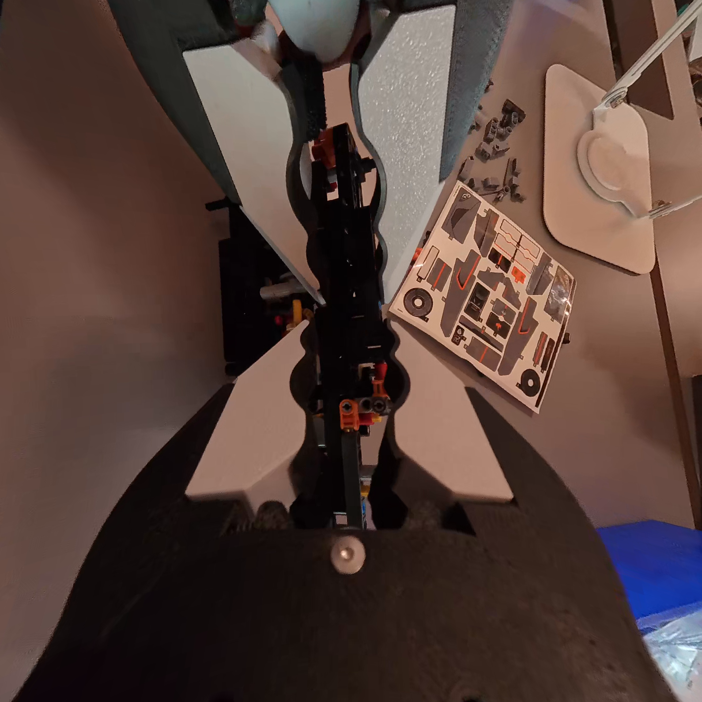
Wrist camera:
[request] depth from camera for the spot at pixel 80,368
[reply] The estimated depth of the spot at pixel 80,368 from the camera is 16.4 centimetres.
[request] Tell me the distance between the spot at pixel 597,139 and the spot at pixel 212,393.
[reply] A straight line from the spot at pixel 597,139 to the spot at pixel 212,393 would be 46.6 centimetres long.
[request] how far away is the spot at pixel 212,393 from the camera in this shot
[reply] The depth of the spot at pixel 212,393 is 18.3 centimetres.
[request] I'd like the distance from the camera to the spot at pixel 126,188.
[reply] The camera is separated from the spot at pixel 126,188 by 18.4 centimetres.
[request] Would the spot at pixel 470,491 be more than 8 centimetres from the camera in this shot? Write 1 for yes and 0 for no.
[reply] 0
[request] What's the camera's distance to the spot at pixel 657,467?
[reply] The camera sees the spot at pixel 657,467 at a depth of 29.7 centimetres.
